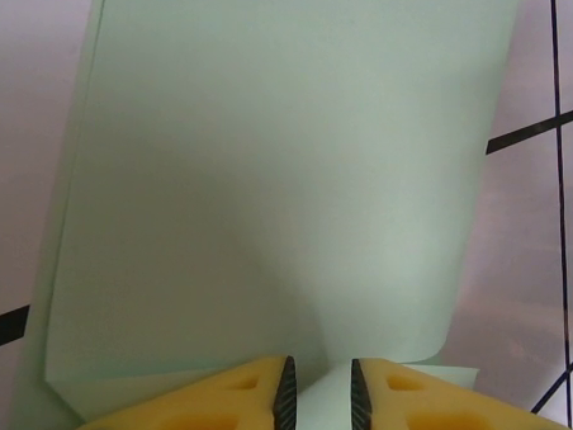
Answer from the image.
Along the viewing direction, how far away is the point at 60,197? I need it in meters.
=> About 0.072 m
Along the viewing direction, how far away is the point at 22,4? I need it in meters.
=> About 0.066 m
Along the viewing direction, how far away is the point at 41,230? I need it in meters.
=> About 0.071 m
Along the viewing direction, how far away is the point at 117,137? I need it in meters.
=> About 0.076 m
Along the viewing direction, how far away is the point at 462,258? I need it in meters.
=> About 0.139 m
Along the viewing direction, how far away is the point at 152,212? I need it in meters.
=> About 0.081 m
